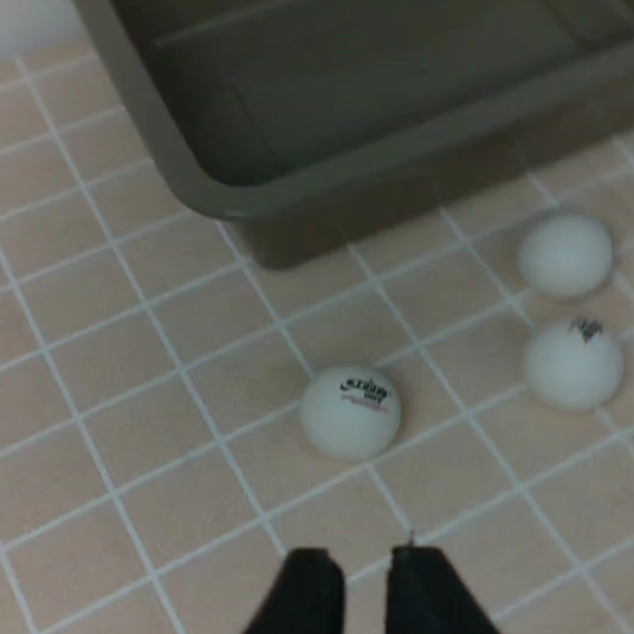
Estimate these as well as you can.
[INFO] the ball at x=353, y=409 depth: 16 in
